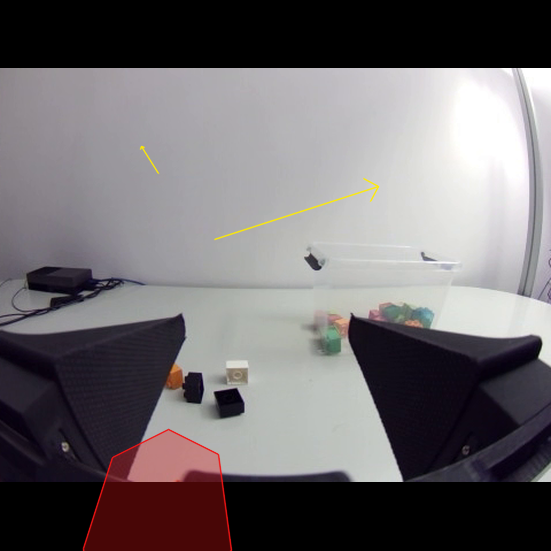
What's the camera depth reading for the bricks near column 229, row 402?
Its depth is about 0.294 m.
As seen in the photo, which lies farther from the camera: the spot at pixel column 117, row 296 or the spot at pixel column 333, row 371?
The spot at pixel column 117, row 296 is the more distant one.
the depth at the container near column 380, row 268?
The camera is 0.383 m from the container near column 380, row 268.
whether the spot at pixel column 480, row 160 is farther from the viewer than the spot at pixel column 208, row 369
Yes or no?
Yes
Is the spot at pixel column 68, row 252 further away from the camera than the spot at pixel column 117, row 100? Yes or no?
Yes
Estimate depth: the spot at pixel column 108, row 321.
Close to 0.495 m.
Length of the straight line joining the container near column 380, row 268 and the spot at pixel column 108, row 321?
My estimate is 0.562 m.
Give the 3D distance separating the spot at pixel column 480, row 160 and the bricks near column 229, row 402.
Just about 1.244 m.
